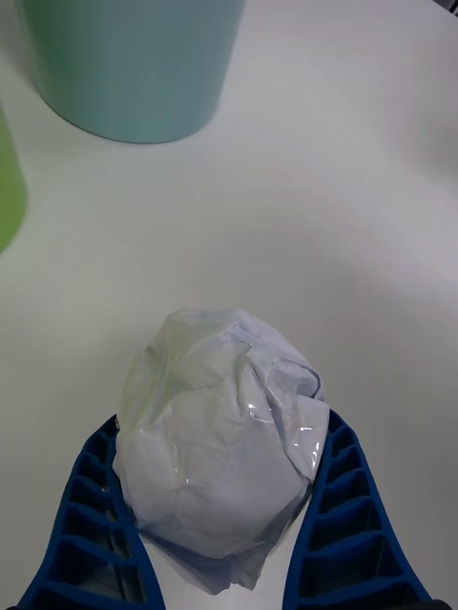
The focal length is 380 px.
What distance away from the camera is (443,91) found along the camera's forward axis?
43.0 cm

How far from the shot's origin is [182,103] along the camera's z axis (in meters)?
0.269

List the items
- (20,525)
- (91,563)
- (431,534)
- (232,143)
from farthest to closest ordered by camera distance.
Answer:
(232,143)
(431,534)
(20,525)
(91,563)

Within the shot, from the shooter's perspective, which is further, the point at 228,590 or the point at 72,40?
the point at 72,40

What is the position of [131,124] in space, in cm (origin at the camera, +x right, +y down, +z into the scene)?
(-7.0, -13.3, 27.0)

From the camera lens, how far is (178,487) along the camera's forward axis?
0.315ft

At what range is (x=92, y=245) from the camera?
24.5 centimetres

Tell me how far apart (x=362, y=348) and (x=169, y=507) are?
0.193 m

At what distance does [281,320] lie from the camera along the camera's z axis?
9.89 inches

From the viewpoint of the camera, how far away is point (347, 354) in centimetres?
25.1

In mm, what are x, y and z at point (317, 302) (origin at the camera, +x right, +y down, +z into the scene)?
(63, -3, 264)

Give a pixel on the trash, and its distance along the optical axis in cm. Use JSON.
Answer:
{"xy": [221, 435], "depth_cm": 9.8}

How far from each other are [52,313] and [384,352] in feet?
0.709

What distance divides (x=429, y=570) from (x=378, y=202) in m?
0.264

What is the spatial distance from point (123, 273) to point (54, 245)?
0.047 m

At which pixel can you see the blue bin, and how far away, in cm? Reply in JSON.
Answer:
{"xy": [134, 67], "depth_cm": 23.2}

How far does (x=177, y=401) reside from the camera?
0.105 meters

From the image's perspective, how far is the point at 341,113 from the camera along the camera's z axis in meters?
0.366
